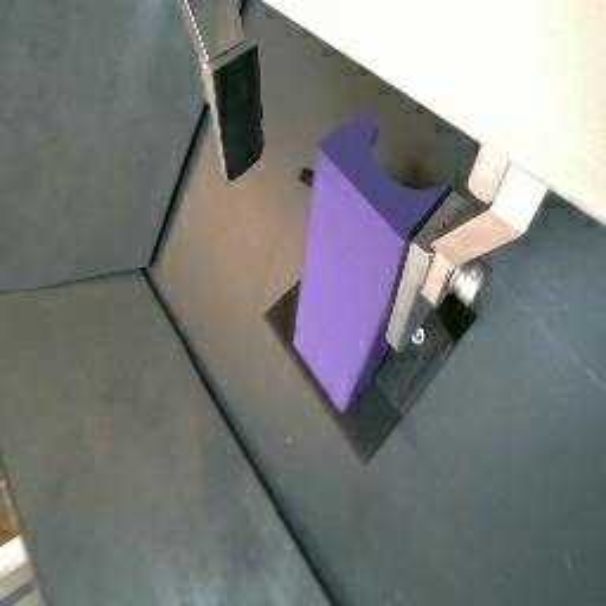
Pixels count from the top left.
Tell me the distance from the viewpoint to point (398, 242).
153 millimeters
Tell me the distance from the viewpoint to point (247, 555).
342 millimeters
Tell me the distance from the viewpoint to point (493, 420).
251 millimeters
